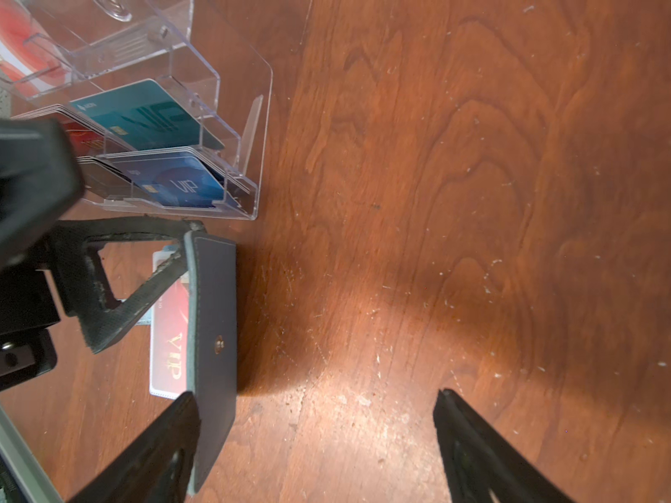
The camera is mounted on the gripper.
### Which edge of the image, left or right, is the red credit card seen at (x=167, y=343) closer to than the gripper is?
Left.

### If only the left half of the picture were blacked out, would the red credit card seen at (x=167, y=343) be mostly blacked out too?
Yes.

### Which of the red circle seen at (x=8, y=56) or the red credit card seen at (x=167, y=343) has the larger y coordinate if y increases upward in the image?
The red circle.

